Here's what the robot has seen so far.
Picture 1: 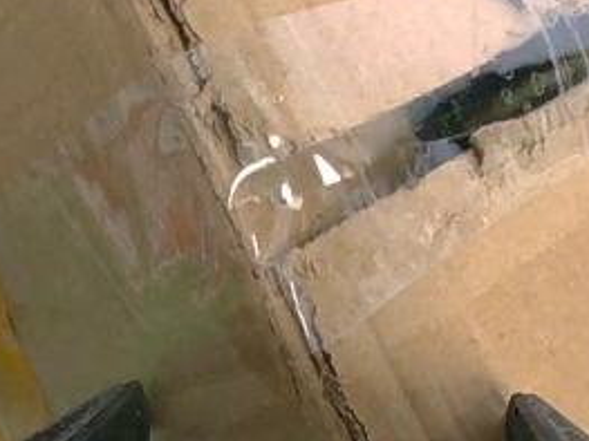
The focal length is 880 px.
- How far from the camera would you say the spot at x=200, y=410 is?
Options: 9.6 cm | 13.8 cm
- 13.8 cm
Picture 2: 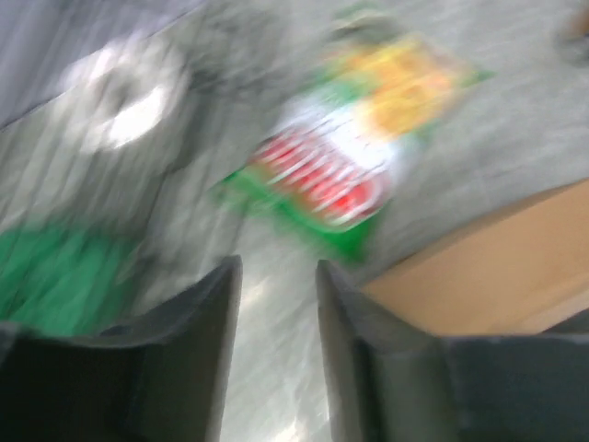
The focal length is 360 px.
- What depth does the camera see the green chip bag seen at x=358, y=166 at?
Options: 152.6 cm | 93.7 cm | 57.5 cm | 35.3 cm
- 35.3 cm
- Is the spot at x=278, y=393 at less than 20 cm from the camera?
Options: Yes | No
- No
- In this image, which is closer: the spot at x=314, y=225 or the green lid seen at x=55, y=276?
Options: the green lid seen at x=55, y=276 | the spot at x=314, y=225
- the green lid seen at x=55, y=276
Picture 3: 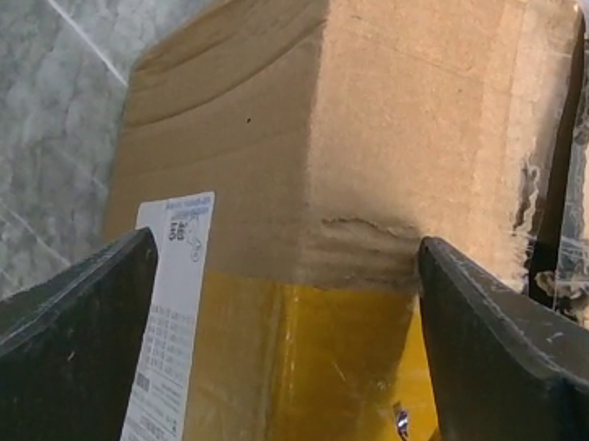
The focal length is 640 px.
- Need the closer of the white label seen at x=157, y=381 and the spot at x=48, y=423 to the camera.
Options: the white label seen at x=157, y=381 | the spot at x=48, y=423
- the spot at x=48, y=423
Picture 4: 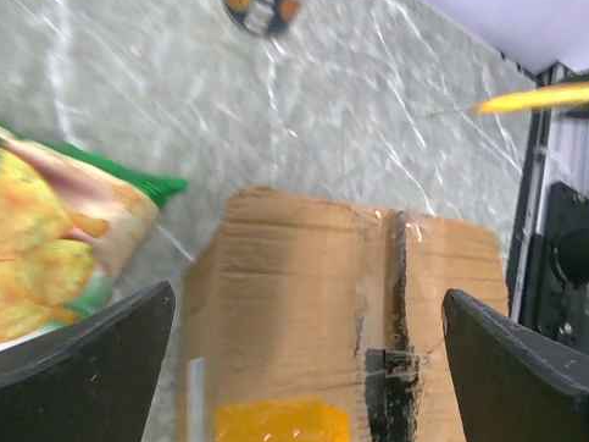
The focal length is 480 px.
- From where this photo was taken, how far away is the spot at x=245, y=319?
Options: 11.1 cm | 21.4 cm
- 21.4 cm
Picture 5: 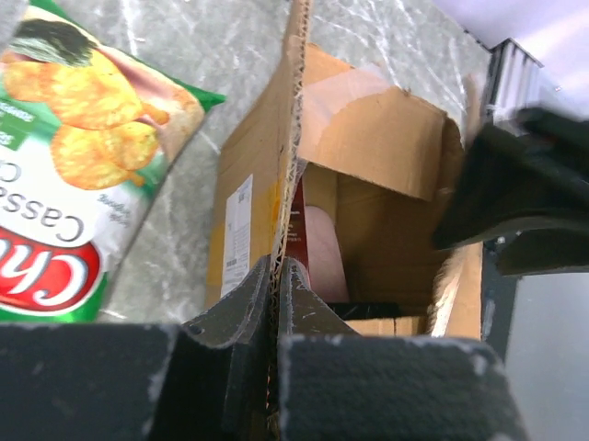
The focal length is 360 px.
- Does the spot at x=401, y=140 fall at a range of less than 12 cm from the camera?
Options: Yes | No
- No
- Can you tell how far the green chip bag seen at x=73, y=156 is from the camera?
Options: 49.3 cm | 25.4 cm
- 25.4 cm
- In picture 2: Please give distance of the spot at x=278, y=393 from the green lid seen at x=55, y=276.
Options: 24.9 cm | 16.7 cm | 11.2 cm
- 24.9 cm
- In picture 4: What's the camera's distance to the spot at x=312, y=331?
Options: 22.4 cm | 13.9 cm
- 22.4 cm
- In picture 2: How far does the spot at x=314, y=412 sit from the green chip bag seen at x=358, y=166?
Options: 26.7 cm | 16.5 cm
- 26.7 cm
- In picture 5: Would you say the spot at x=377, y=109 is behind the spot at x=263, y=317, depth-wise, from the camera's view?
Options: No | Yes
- Yes
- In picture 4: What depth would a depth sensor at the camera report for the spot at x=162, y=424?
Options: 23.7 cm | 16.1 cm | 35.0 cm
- 35.0 cm
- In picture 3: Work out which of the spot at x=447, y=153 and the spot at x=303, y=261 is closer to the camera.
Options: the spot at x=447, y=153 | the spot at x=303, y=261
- the spot at x=303, y=261
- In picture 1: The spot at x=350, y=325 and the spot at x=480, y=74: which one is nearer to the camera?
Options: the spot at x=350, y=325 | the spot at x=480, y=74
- the spot at x=350, y=325
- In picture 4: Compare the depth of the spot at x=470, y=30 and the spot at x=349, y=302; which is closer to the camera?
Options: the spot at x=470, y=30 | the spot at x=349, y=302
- the spot at x=349, y=302
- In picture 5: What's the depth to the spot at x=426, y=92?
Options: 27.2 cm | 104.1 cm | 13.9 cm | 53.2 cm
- 53.2 cm
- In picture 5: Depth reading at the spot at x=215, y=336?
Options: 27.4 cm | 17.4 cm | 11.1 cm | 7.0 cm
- 7.0 cm
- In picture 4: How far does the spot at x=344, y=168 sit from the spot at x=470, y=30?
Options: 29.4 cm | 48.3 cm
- 29.4 cm
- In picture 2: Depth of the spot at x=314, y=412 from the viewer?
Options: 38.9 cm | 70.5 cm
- 38.9 cm
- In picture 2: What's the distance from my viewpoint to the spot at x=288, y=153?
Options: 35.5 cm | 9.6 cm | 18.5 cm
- 35.5 cm
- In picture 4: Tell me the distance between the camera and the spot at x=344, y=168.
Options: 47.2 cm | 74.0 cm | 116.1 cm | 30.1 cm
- 47.2 cm
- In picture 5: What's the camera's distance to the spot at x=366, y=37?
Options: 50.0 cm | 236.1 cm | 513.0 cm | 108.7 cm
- 50.0 cm
